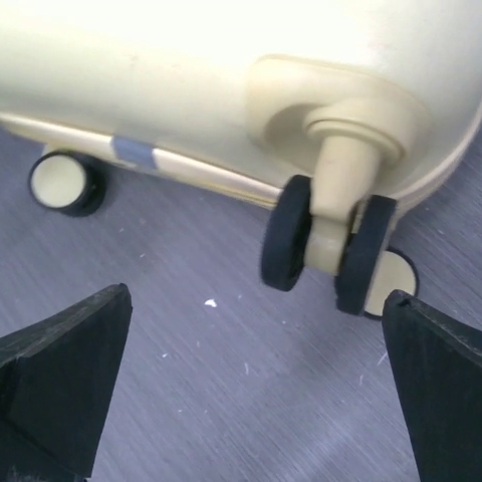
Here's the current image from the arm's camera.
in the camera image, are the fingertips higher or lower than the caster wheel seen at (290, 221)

In the camera image, the fingertips appear lower than the caster wheel seen at (290, 221).

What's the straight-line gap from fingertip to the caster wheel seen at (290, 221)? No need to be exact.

44 mm away.

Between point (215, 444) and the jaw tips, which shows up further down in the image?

Point (215, 444) is further down in the image.

